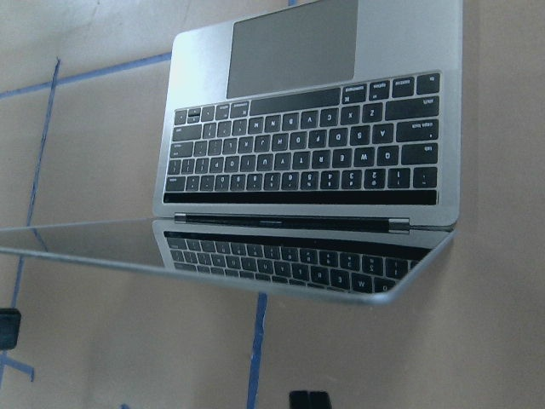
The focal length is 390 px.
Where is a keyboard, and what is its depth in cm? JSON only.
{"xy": [362, 140], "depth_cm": 32.6}
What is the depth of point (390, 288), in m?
0.10
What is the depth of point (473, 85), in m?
0.30
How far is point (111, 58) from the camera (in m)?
0.53
